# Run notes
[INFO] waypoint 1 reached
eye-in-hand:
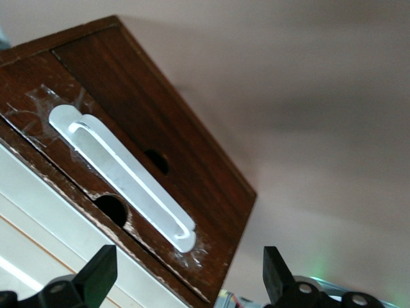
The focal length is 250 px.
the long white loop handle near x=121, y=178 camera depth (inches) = 10.4
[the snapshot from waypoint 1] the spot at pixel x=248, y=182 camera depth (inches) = 17.3
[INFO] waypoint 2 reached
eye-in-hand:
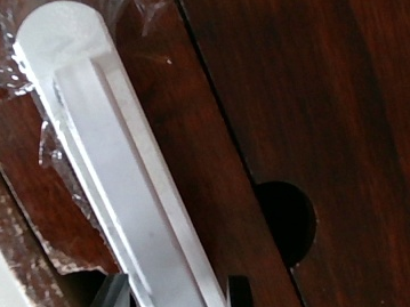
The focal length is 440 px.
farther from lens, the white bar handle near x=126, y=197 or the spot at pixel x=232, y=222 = spot at pixel x=232, y=222
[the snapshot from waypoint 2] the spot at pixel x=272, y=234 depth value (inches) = 7.5
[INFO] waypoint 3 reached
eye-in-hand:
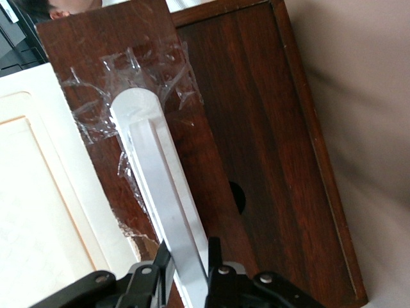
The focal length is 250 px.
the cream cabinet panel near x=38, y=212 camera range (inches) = 8.7
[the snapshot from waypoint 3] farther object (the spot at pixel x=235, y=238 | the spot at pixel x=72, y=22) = spot at pixel x=235, y=238
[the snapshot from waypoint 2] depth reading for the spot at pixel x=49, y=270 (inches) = 6.7
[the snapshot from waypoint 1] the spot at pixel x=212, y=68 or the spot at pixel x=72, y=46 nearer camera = spot at pixel x=72, y=46
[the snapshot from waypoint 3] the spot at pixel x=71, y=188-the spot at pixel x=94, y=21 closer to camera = spot at pixel x=94, y=21
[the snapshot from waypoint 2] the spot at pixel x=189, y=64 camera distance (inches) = 6.6
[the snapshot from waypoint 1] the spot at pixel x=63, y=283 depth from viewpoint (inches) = 4.0
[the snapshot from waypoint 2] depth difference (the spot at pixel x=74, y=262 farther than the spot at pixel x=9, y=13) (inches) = 0.9
